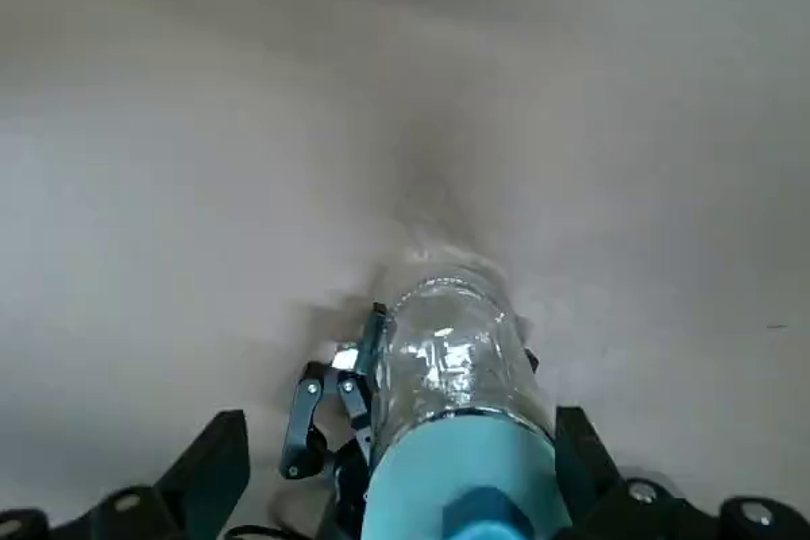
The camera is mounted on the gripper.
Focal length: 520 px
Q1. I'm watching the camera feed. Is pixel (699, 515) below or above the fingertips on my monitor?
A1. below

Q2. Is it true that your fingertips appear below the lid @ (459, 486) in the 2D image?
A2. no

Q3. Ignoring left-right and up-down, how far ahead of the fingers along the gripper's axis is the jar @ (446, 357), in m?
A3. approximately 0.044m

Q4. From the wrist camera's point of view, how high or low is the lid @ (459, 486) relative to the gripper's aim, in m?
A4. down 0.010m

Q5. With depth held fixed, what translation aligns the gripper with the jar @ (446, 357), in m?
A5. right 0.013m; up 0.002m

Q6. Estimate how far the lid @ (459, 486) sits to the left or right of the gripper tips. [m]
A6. right 0.015m

